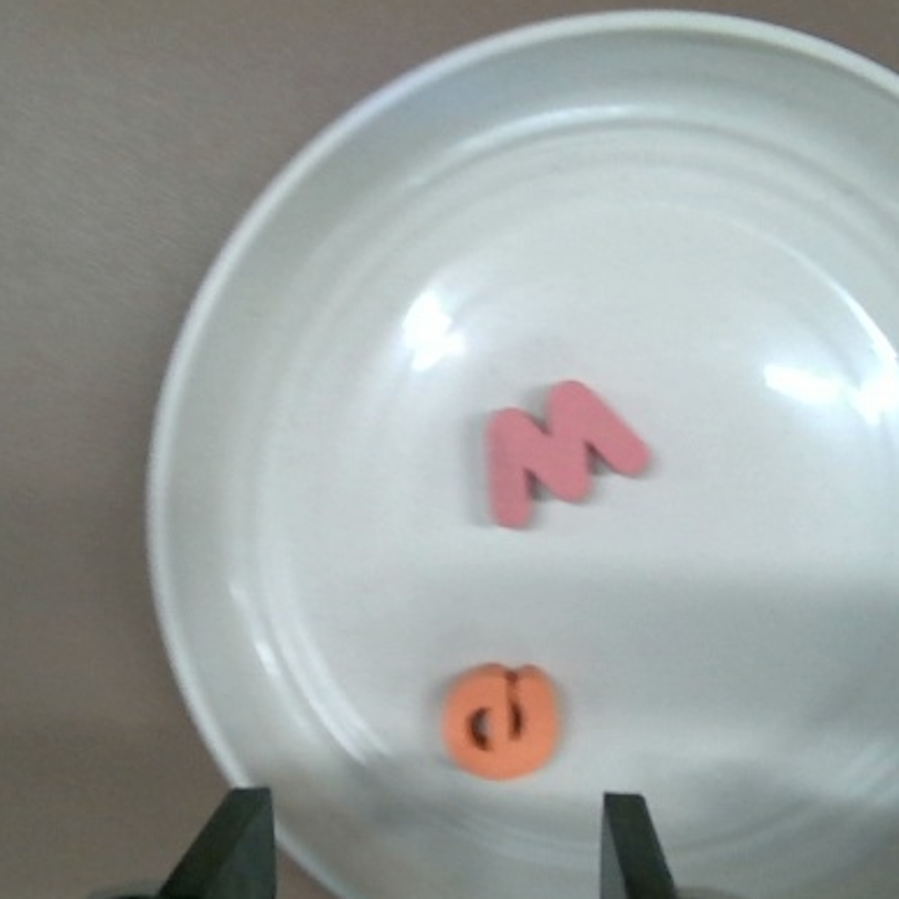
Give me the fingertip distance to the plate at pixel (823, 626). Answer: Approximately 4 in
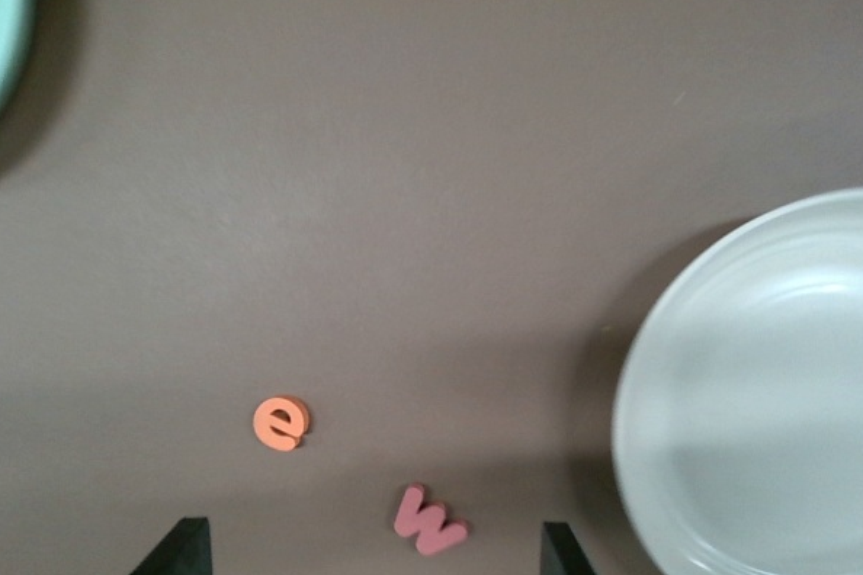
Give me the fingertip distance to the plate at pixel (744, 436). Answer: Approximately 7 in
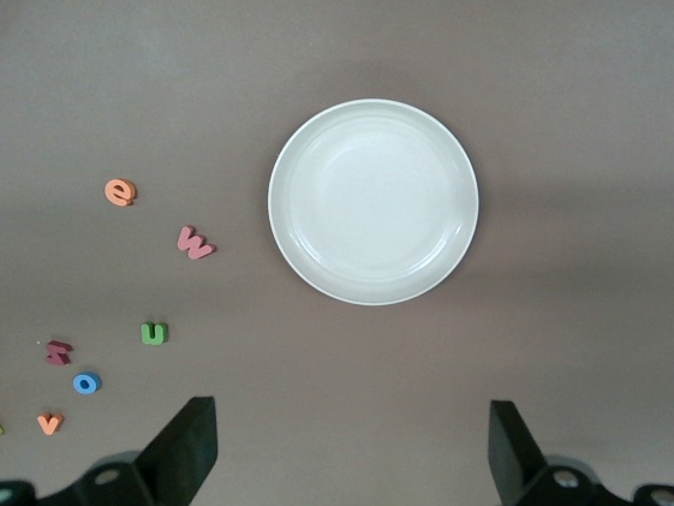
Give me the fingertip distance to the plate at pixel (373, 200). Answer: Approximately 12 in
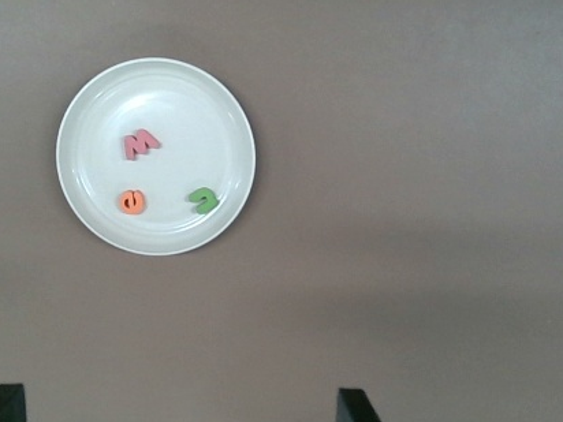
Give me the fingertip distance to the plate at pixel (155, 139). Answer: Approximately 16 in
